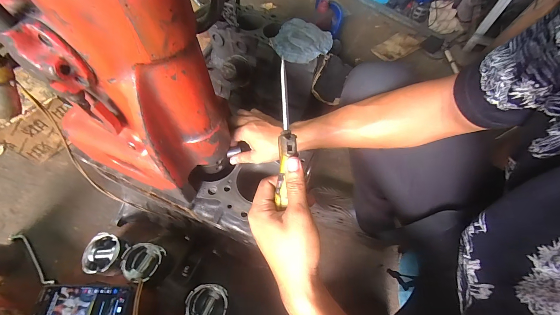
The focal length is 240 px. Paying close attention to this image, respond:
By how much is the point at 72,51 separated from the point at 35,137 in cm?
80.3

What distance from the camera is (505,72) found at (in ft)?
0.787

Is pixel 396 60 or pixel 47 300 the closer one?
pixel 47 300

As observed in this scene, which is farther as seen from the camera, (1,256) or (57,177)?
(57,177)

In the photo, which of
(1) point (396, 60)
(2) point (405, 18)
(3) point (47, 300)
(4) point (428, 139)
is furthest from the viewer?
(2) point (405, 18)

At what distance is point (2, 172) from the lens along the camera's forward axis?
0.809 m

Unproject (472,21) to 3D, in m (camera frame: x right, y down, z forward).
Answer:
(0.870, -0.615, 1.108)

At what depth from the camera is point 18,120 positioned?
70.8cm

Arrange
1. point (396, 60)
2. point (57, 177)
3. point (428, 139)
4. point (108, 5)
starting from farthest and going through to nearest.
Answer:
1. point (396, 60)
2. point (57, 177)
3. point (428, 139)
4. point (108, 5)

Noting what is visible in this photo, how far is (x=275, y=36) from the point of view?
74.0 centimetres

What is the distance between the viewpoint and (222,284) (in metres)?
0.609

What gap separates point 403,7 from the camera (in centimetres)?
123.2

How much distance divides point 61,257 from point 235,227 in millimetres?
572

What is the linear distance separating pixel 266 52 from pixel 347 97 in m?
0.404

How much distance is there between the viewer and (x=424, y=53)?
3.560ft

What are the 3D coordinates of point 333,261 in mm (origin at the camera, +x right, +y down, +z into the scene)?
(149, 289, 677)

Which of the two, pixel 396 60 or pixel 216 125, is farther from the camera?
pixel 396 60

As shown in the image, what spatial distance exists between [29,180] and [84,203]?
0.779 feet

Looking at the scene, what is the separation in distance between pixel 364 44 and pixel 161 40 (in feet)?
3.645

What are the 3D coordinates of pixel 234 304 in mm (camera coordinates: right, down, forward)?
(-113, 364, 607)

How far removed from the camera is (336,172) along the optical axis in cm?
82.6

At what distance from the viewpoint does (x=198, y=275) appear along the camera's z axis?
0.595m

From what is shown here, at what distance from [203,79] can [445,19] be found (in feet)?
4.389
